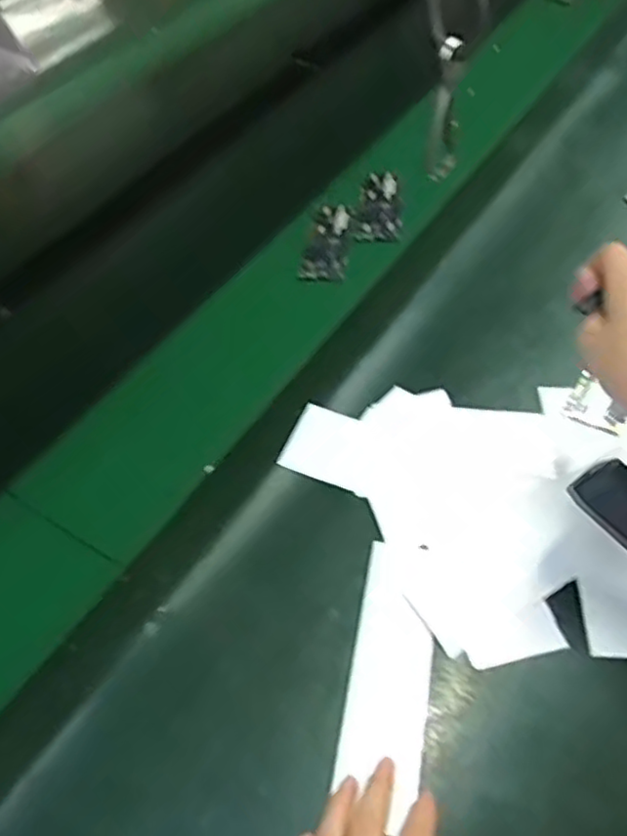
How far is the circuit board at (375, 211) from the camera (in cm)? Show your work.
Edges: (378, 172), (378, 242)
True size ~ 7.5 cm
Size in the image = 242 - 172 = 70 px
Focal length ~ 670 px
Distance from the camera = focal length * true size / size in the image = 670 * 7.5 / 70 = 71.8 cm
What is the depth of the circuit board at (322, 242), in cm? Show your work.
Edges: (338, 204), (319, 281)
True size ~ 8.1 cm
Size in the image = sqrt((338 - 319)**2 + (281 - 204)**2) = 79 px
Distance from the camera = focal length * true size / size in the image = 670 * 8.1 / 79 = 68.7 cm
